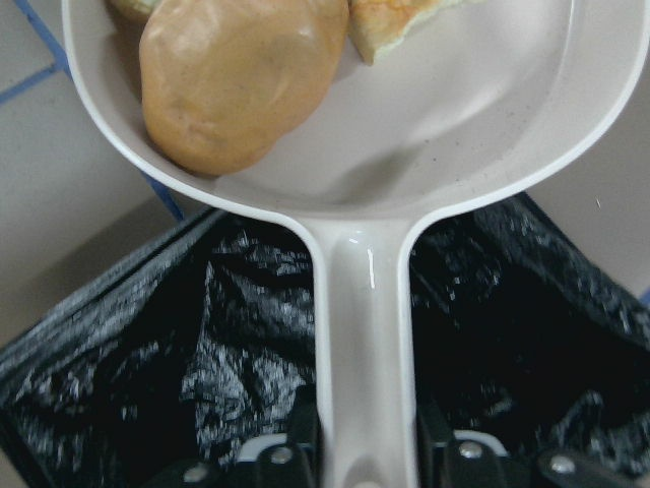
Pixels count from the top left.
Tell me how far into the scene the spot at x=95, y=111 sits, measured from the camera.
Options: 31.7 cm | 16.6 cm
16.6 cm
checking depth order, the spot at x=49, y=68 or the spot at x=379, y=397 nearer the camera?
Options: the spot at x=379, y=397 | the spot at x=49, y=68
the spot at x=379, y=397
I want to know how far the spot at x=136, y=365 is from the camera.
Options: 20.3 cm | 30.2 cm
30.2 cm
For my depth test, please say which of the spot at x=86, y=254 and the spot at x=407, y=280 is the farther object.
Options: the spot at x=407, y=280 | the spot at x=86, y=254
the spot at x=86, y=254
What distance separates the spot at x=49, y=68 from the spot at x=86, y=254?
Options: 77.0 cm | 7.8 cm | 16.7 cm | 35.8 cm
16.7 cm
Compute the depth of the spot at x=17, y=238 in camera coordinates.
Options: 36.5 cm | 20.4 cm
36.5 cm
